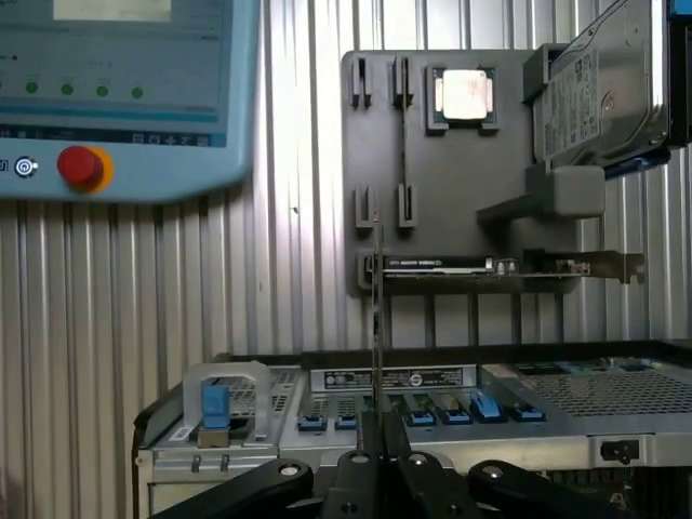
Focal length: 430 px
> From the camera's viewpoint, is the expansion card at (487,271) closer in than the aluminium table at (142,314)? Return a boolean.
true
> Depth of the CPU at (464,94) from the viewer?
~364 millimetres
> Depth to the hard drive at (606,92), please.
~273 millimetres
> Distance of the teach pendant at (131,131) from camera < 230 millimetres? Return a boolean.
false
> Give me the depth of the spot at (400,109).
~377 millimetres
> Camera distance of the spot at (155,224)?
~382 millimetres
